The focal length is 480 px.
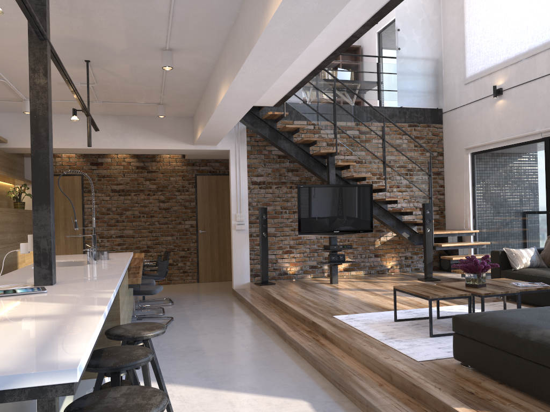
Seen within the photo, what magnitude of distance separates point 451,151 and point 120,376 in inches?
299

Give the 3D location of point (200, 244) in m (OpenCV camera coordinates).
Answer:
(-1.45, 0.61, 9.30)

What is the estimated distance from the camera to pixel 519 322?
9.61 feet

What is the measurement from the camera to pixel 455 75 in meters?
8.32

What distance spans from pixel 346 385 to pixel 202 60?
11.1ft

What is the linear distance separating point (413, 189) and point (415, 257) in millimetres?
1629

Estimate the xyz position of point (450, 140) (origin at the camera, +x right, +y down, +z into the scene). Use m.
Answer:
(3.13, -1.31, 8.51)

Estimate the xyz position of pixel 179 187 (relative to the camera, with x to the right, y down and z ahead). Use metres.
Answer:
(-1.86, -0.50, 9.22)

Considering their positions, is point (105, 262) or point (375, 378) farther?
point (105, 262)

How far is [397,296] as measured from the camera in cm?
603

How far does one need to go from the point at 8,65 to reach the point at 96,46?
1.14m

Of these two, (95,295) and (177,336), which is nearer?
(95,295)

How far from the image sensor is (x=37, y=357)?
1286 millimetres

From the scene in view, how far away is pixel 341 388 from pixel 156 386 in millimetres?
1399

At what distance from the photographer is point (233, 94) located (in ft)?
14.6

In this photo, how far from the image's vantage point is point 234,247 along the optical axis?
7706 millimetres

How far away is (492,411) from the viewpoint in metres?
2.53

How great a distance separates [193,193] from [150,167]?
96 centimetres

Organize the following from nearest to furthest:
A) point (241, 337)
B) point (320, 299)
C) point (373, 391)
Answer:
1. point (373, 391)
2. point (241, 337)
3. point (320, 299)

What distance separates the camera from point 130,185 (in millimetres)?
8988

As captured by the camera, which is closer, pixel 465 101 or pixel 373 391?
pixel 373 391

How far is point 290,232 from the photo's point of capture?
795cm

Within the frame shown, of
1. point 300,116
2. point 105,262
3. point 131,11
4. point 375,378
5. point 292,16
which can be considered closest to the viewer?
point 292,16
